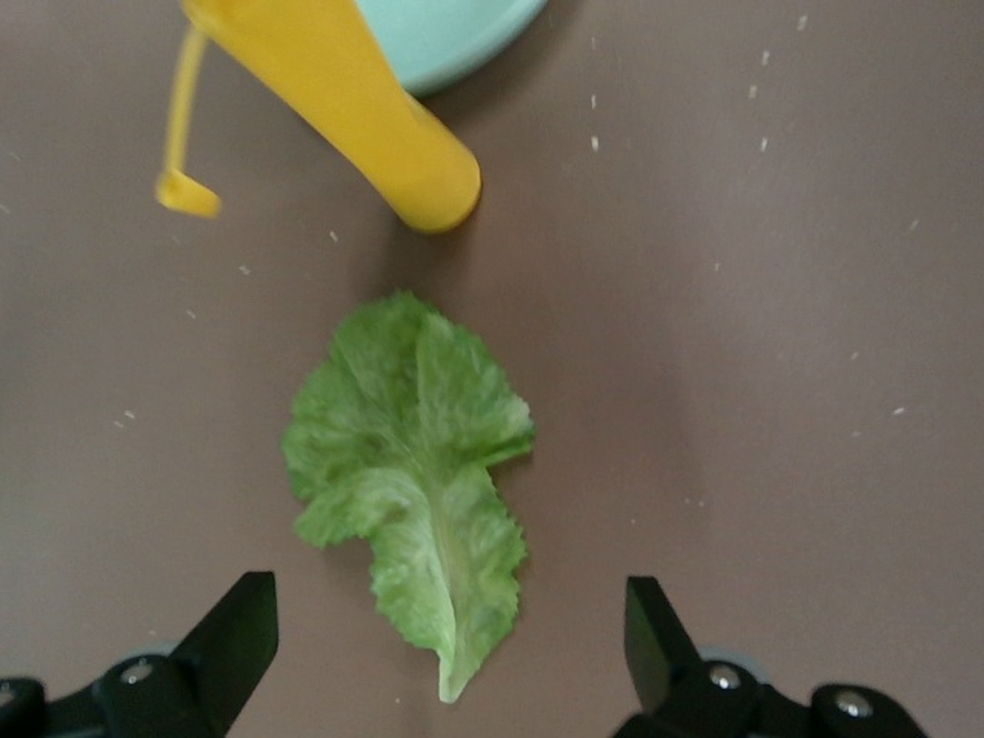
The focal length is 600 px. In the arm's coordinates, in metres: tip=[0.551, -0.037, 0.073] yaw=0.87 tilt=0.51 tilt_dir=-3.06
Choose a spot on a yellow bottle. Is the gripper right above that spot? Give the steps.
Yellow bottle: pixel (346, 100)
Going straight down, the gripper lands at: (540, 565)
Error right in the image ~ -0.035 m
Error up in the image ~ 0.158 m
Image right, in the arm's axes = (cos(yaw), sin(yaw)) = (cos(0.87), sin(0.87)) = (0.645, 0.764)
Image up, in the arm's axes = (-sin(yaw), cos(yaw)) = (-0.764, 0.645)
Move = error right * image right + error up * image up = -0.035 * (0.645, 0.764) + 0.158 * (-0.764, 0.645) = (-0.143, 0.075) m
Goal = tip + move = (0.551, -0.037) + (-0.143, 0.075) = (0.408, 0.038) m
Distance to move = sqrt((-0.143)**2 + 0.075**2) = 0.161 m
Lined up (within 0.02 m)? 0.161 >= 0.02, so no
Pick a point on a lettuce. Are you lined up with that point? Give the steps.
Lettuce: pixel (414, 471)
Going straight down, the gripper lands at: (540, 565)
Error right in the image ~ -0.049 m
Error up in the image ~ 0.038 m
Image right, in the arm's axes = (cos(yaw), sin(yaw)) = (cos(0.87), sin(0.87)) = (0.645, 0.764)
Image up, in the arm's axes = (-sin(yaw), cos(yaw)) = (-0.764, 0.645)
Move = error right * image right + error up * image up = -0.049 * (0.645, 0.764) + 0.038 * (-0.764, 0.645) = (-0.061, -0.013) m
Goal = tip + move = (0.551, -0.037) + (-0.061, -0.013) = (0.490, -0.050) m
Distance to move = sqrt((-0.061)**2 + (-0.013)**2) = 0.062 m
Lined up (within 0.02 m)? 0.062 >= 0.02, so no
